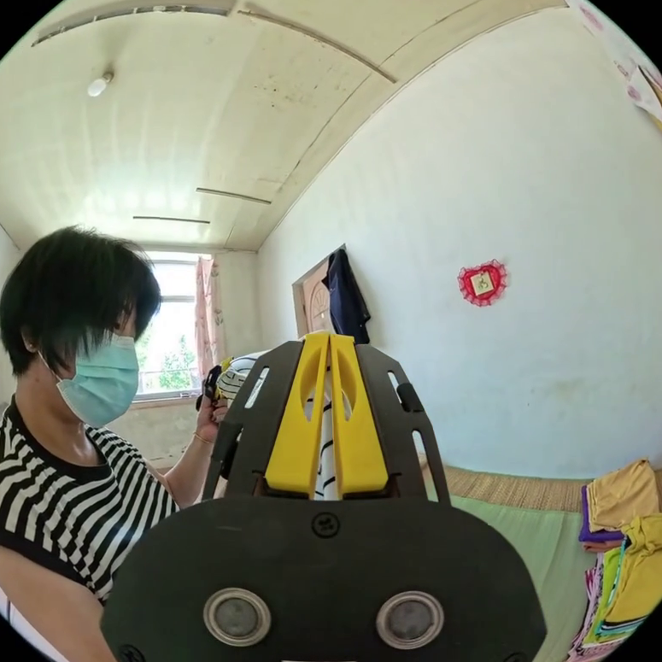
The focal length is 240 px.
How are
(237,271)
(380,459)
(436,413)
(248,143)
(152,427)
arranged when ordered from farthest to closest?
(237,271) > (152,427) > (248,143) > (436,413) > (380,459)

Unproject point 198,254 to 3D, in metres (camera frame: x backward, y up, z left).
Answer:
(-3.704, 1.360, 2.306)

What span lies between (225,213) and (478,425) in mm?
3667

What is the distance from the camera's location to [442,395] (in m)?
1.44

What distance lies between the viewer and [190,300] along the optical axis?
372.3 centimetres

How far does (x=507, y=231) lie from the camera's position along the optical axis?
1.03 metres

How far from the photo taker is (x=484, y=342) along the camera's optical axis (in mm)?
1205

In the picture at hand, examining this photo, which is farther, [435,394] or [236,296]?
[236,296]

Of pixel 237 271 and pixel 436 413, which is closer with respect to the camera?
pixel 436 413

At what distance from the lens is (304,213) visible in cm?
276.0

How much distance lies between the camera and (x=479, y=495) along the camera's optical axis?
0.91 meters

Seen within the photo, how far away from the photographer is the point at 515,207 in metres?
0.97

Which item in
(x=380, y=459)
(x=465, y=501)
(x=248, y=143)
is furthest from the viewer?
(x=248, y=143)

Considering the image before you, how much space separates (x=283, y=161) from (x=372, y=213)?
4.058 feet

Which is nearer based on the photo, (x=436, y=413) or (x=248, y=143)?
(x=436, y=413)

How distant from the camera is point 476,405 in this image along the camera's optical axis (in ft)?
4.07

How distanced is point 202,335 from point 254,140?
2990 millimetres

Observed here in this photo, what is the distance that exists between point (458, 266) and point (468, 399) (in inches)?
31.92

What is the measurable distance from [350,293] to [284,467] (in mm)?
2002

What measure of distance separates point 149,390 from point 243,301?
2.24m

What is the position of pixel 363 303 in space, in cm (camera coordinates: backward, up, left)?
(-200.0, 23.1, -27.3)

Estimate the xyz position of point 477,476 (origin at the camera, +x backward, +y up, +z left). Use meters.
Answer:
(-1.081, -0.831, -0.860)

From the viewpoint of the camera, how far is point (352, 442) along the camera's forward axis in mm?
68
